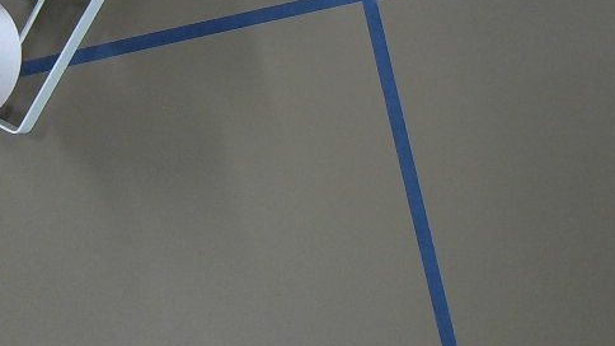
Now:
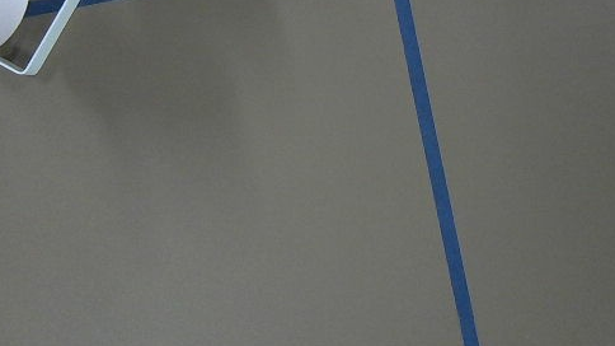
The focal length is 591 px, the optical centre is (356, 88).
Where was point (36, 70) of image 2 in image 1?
[29, 128]
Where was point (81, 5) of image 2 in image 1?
[72, 64]
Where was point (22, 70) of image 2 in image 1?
[16, 129]
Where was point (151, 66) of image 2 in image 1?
[141, 121]
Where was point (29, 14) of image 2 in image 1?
[23, 75]
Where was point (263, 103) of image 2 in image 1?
[250, 154]
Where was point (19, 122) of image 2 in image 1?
[14, 179]
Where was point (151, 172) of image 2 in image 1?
[142, 224]
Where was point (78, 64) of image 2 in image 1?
[70, 120]
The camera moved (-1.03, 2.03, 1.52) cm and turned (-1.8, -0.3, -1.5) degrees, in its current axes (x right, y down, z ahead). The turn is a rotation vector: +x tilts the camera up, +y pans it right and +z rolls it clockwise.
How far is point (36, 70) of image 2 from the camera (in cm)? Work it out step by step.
Same point in image 1: (29, 128)
Lens distortion: small
Corrected for the turn = (29, 128) rotated by (1.8, 0.3, 1.5) degrees = (33, 101)
Shift in y = 101 - 70 = 31 px
Pixels from centre = 101 - 88 = 13 px
Depth = (focal length * move down - pixels from centre * move ahead) / shift = (591 * 2.03 - 13 * 1.52) / 31 = (1199.73 - 19.76) / 31 = 1179.97 / 31 = 38.1 cm
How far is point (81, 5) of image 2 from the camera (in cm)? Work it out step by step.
Same point in image 1: (72, 64)
Lens distortion: small
Corrected for the turn = (72, 64) rotated by (1.8, 0.3, 1.5) degrees = (76, 38)
Shift in y = 38 - 5 = 33 px
Pixels from centre = 38 - 88 = -50 px
Depth = (focal length * move down - pixels from centre * move ahead) / shift = (591 * 2.03 - (-50) * 1.52) / 33 = (1199.73 - (-76)) / 33 = 1275.73 / 33 = 38.7 cm
